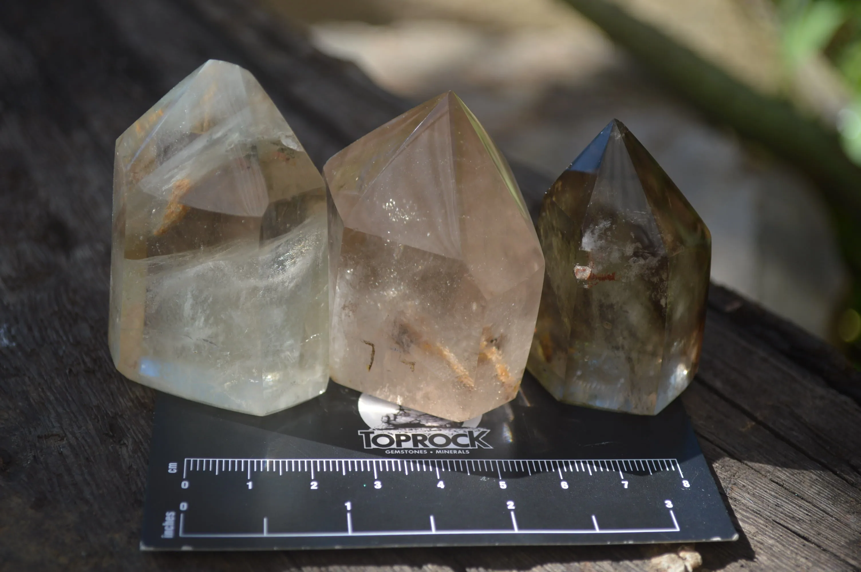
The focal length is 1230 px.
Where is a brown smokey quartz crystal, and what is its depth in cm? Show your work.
Pixel: (431, 265)
Endpoints: (418, 107), (444, 417)
Apparent span = √((444 − 418)² + (417 − 107)²) = 311 px
Actual span ≈ 5.1 cm
Distance from the camera = focal length × actual span / apparent span = 1230 × 5.1 / 311 = 20.2 cm
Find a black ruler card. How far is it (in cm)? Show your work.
Pixel: (424, 476)
Endpoints: (149, 476), (713, 481)
Apparent span = √((713 − 149)² + (481 − 476)²) = 564 px
Actual span ≈ 9.2 cm
Distance from the camera = focal length × actual span / apparent span = 1230 × 9.2 / 564 = 20.1 cm
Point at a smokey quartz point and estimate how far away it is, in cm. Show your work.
Pixel: (219, 248)
Endpoints: (201, 68), (235, 409)
Apparent span = √((235 − 201)² + (409 − 68)²) = 343 px
Actual span ≈ 5.6 cm
Distance from the camera = focal length × actual span / apparent span = 1230 × 5.6 / 343 = 20.1 cm
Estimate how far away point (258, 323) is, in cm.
20.4
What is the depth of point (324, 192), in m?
0.205
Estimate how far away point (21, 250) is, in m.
0.246
